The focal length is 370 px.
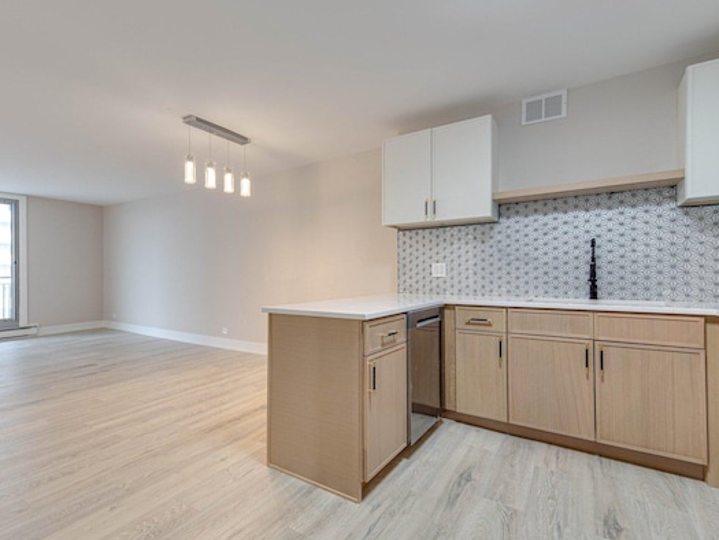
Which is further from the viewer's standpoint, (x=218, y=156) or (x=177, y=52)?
(x=218, y=156)

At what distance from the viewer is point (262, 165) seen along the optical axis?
4.55 meters

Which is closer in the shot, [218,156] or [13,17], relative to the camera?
[13,17]

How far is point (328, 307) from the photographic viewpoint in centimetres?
205

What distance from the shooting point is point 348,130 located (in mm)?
3502

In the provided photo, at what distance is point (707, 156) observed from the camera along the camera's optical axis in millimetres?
2259

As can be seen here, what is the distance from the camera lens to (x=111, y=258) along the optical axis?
6989 mm

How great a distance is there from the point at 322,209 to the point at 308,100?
1.59 m

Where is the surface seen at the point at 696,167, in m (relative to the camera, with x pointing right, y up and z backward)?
(1.96, 0.59, -2.28)

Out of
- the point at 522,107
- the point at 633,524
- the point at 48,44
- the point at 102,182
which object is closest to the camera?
the point at 633,524

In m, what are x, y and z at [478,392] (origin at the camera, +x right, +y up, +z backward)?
(0.83, -0.87, -2.64)

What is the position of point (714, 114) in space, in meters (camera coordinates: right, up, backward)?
(2.02, 0.89, -2.25)

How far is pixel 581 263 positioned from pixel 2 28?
3.91 metres

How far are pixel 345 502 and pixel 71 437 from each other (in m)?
1.96

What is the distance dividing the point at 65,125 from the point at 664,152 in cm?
480

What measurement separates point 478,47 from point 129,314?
7060mm

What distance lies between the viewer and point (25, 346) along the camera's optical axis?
17.3 ft

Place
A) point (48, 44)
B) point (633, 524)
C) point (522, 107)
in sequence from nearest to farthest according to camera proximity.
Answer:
point (633, 524)
point (48, 44)
point (522, 107)

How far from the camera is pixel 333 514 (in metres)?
1.68

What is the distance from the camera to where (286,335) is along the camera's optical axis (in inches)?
79.5

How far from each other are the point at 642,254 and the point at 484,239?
1.04 metres

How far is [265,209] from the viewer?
4.91m
